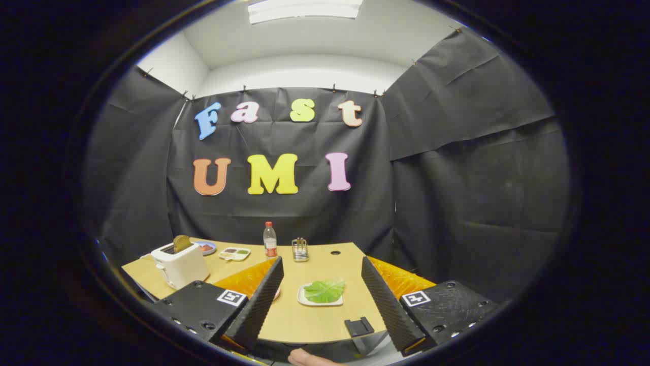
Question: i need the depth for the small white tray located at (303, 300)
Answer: It's about 37.9 centimetres away.

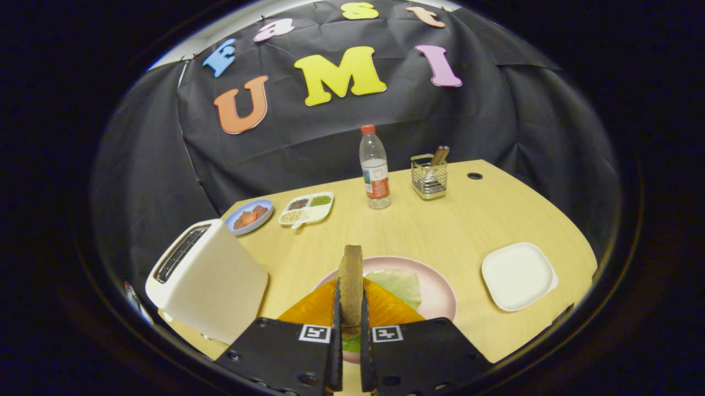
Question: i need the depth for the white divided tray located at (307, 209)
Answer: It's about 49.6 centimetres away.

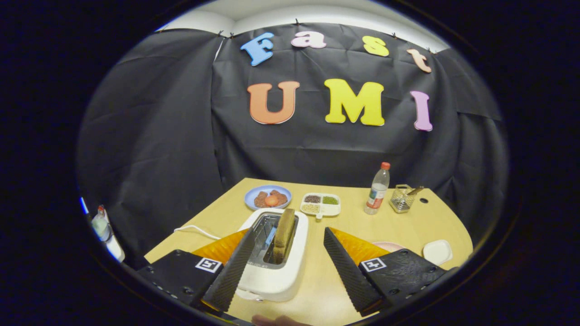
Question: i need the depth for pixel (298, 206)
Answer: It's about 56.7 centimetres away.

